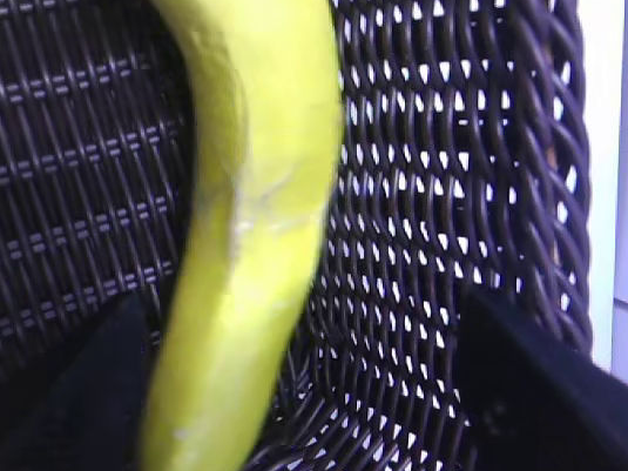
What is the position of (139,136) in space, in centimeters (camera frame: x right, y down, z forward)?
(-5.3, -3.0, 17.3)

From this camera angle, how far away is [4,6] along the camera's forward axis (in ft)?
0.498

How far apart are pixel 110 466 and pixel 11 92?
0.353 ft

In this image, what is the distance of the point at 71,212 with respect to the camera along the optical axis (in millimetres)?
169

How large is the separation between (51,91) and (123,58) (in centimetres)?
2.2

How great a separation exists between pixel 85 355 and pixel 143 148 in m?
0.094

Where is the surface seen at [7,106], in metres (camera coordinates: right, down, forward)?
(-0.084, -0.035, 0.157)

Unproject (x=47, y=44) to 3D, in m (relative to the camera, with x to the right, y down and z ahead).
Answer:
(-0.073, -0.053, 0.158)

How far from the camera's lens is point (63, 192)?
0.550 feet

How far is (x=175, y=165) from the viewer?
178mm

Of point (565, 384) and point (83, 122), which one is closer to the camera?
point (565, 384)

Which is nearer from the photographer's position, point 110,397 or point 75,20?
point 110,397

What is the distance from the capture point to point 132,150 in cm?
17.3

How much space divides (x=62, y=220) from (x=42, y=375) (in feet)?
0.302

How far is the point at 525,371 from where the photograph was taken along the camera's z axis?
0.091m

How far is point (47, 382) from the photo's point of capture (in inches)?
3.35

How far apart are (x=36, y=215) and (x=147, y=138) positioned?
3.8cm

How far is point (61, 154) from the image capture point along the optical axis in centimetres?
16.5

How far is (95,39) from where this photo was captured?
0.534 ft

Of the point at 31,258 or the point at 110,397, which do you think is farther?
the point at 31,258

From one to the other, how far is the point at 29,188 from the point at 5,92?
0.088ft
